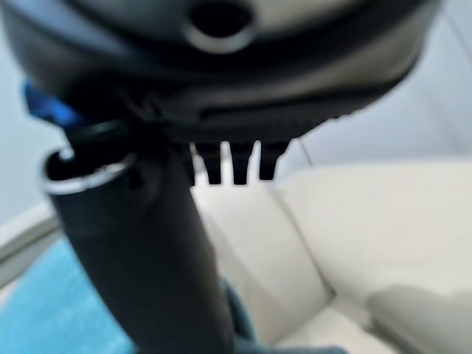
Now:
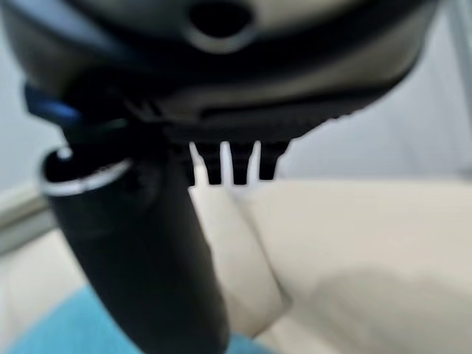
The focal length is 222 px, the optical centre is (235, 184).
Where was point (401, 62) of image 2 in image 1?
on the gripper
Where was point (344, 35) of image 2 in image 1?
on the gripper
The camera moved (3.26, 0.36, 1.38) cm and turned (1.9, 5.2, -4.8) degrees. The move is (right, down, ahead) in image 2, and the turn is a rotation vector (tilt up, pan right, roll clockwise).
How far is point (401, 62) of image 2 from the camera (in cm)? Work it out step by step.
Match in image 1: it moves with the camera, so can't triangulate
Depth ≈ 4.8 cm
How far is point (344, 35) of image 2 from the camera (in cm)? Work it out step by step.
Match in image 1: it moves with the camera, so can't triangulate
Depth ≈ 4.0 cm
